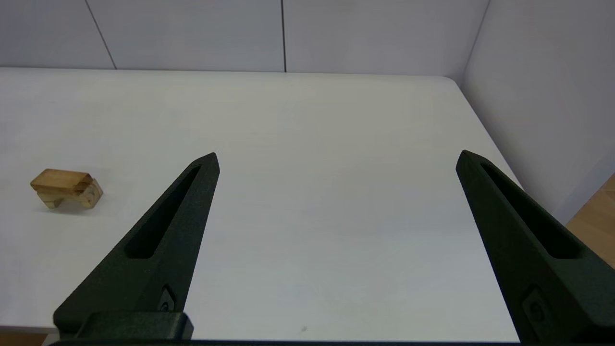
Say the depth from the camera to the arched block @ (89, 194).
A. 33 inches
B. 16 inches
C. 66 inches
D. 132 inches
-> B. 16 inches
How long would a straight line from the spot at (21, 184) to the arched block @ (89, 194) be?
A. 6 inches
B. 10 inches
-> A. 6 inches
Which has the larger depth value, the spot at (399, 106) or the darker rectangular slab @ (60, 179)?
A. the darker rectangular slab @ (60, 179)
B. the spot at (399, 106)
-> B. the spot at (399, 106)
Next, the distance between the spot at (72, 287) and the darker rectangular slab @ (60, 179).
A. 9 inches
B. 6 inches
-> B. 6 inches
